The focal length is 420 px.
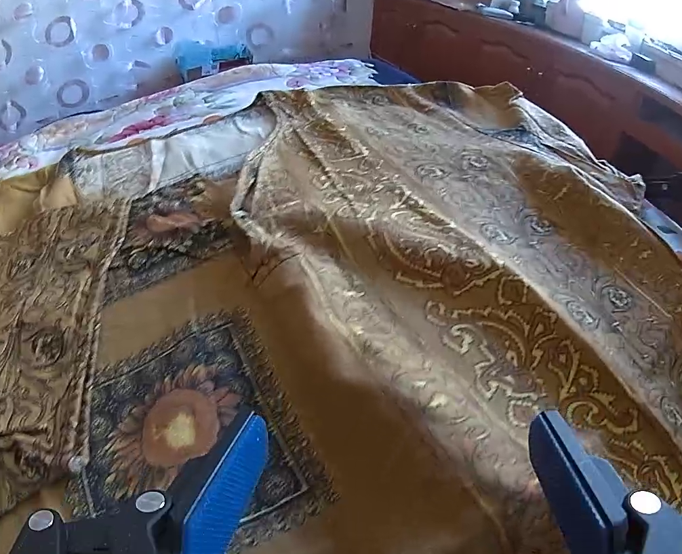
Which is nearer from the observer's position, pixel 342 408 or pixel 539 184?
pixel 342 408

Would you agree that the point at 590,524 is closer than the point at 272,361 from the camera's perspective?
Yes

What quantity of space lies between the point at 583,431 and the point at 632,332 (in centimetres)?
7.6

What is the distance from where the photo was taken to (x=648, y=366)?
16.6 centimetres

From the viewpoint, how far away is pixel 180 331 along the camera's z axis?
17.9 cm

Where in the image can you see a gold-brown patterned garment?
(407, 278)

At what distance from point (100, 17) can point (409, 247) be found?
1.929 meters

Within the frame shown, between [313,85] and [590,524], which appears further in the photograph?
[313,85]

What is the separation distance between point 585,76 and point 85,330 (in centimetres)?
145.7

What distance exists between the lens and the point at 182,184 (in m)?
0.265

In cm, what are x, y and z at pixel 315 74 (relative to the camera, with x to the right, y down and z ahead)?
(-9.9, -66.0, 124.6)

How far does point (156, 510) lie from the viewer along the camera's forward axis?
0.067m

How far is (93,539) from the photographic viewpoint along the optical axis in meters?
0.060

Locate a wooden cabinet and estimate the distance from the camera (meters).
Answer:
[543,60], 1.203 meters

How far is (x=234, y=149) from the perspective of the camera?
302mm

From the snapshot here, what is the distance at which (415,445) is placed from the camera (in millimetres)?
128

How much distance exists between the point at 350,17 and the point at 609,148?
4.736 feet

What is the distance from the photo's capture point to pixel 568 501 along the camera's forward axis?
0.070 m

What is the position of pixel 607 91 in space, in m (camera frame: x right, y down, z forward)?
(0.814, -0.616, 1.032)
